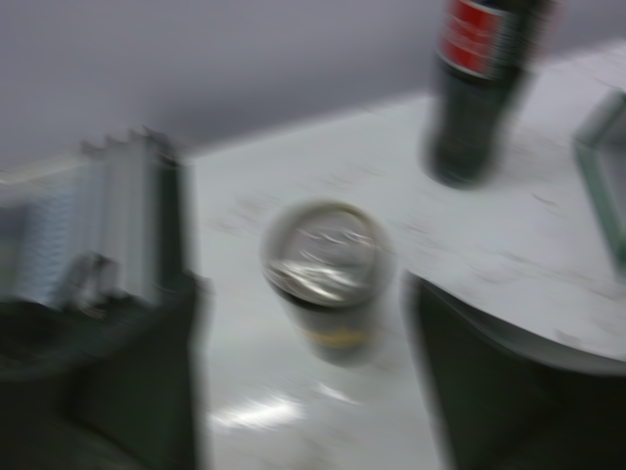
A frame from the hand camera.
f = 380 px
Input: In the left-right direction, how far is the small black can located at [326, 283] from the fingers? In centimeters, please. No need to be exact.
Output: right by 1
